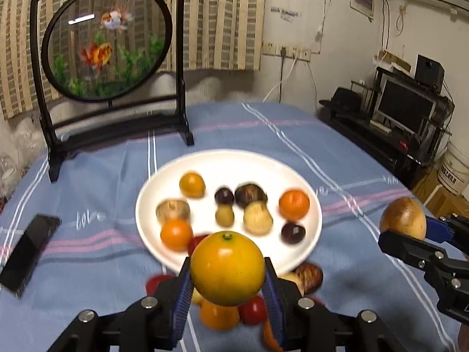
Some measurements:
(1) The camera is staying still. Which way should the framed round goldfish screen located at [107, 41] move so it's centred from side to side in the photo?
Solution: right
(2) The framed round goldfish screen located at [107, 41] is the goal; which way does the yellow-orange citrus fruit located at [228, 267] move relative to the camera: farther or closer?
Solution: farther
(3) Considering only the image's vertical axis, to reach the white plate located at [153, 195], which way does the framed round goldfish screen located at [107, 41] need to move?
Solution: down
